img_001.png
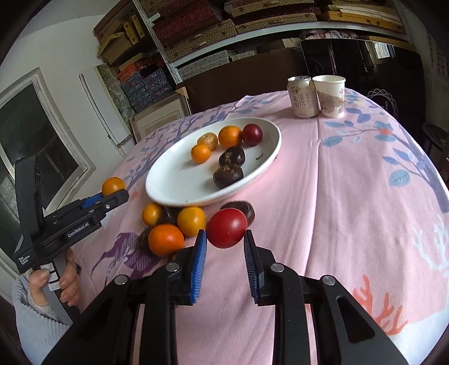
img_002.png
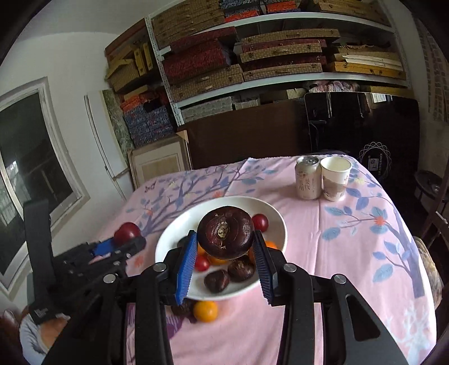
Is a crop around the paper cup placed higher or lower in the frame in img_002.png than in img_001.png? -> Lower.
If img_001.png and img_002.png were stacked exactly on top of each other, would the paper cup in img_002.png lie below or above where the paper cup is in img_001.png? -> Below.
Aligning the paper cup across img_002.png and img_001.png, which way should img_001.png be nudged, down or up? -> Down.
